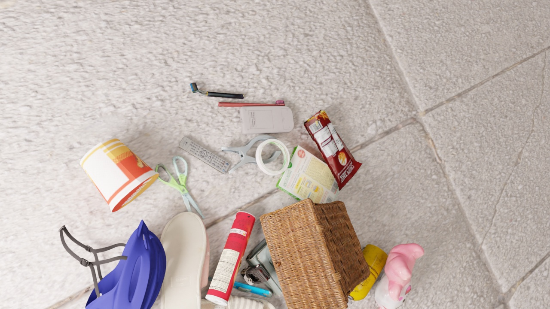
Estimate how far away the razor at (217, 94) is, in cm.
102.5
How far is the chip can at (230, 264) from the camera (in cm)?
92.7
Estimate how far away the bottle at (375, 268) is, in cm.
107.0
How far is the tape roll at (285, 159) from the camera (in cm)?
102.4
